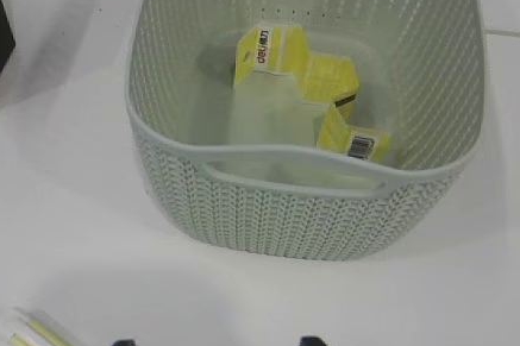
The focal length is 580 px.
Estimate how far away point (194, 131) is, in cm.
34.8
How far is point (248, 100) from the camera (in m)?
0.362
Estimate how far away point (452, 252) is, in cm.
30.9
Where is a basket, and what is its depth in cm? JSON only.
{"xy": [411, 18], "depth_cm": 36.1}
